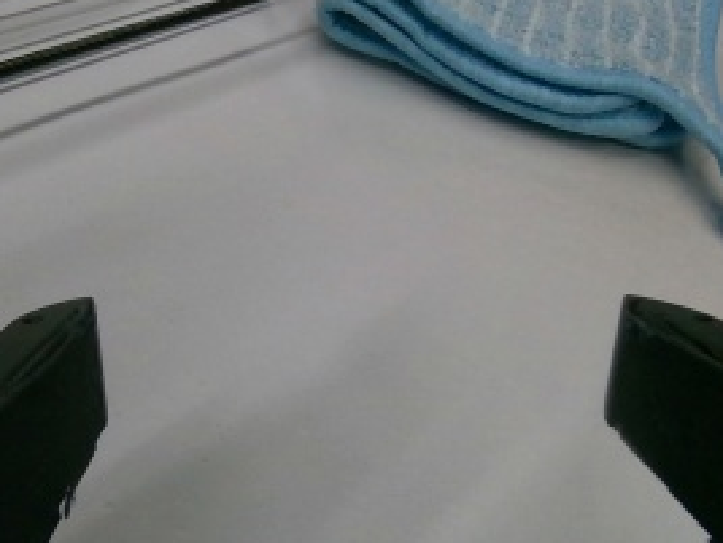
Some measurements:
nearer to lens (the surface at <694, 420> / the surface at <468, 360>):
surface at <694, 420>
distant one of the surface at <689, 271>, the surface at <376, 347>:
surface at <689, 271>
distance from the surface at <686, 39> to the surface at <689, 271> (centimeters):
11
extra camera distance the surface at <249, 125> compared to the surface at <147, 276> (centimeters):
5
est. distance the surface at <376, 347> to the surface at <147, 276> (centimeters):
6
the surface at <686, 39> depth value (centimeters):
26
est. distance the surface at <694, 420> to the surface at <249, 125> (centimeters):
16
